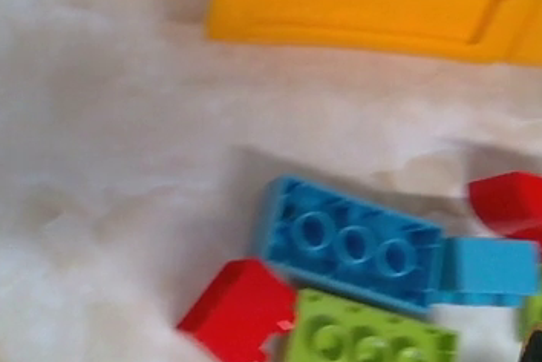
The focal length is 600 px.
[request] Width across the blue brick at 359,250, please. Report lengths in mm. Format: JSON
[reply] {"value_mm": 34}
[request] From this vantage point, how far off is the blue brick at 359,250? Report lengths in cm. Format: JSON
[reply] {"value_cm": 21.4}
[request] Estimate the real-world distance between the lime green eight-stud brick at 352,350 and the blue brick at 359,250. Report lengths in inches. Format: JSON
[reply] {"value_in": 1.4}
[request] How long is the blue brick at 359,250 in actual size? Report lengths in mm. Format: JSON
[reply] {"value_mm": 67}
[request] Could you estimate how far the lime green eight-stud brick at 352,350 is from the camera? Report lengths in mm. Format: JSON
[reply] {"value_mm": 213}
